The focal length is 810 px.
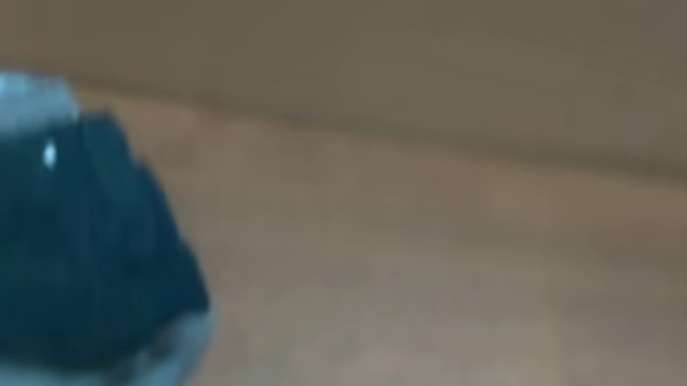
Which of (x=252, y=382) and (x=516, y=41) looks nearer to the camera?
(x=252, y=382)

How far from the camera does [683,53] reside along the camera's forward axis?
0.725 metres

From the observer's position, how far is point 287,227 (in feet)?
2.278

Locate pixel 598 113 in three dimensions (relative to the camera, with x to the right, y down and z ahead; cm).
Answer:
(23.1, -7.2, 77.9)

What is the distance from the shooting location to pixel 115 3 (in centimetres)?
68.6

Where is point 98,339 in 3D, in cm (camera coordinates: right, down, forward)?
(-14.1, 8.4, 44.8)

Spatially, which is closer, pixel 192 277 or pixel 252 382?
pixel 192 277

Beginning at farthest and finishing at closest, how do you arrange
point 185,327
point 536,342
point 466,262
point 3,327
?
point 466,262, point 536,342, point 185,327, point 3,327

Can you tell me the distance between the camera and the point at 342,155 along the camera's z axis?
2.525ft

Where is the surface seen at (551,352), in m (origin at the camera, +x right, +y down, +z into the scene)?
(0.164, 0.128, 0.664)

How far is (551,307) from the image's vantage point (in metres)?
0.695

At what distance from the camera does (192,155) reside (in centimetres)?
73.0

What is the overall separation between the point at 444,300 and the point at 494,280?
54 mm

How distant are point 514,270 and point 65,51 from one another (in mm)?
446

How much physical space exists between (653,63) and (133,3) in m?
0.449

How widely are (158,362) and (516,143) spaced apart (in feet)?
1.430

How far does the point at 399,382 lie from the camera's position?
61.2 centimetres

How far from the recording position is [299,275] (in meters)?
0.663

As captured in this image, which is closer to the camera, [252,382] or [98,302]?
[98,302]

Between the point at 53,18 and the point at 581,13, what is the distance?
0.448 metres

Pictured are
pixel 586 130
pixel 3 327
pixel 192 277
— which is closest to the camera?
pixel 3 327

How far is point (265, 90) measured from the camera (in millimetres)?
763

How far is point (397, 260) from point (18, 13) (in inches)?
15.57
